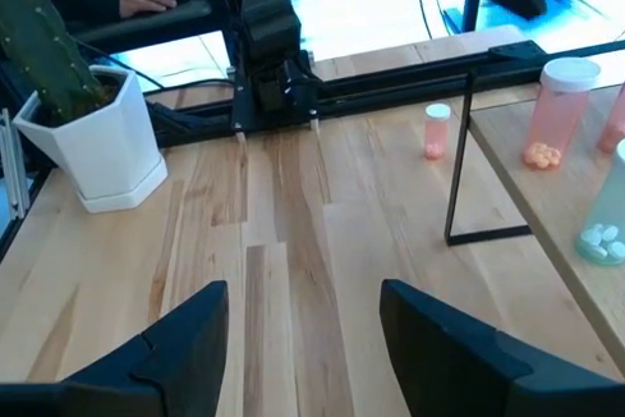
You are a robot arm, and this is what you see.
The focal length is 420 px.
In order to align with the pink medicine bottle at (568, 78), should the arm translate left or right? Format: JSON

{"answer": "right"}

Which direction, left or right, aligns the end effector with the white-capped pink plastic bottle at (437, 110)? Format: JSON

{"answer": "right"}

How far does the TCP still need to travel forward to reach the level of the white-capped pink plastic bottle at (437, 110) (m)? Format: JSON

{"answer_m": 0.392}

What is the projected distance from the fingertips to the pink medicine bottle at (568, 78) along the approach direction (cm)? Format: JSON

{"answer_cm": 13.1}

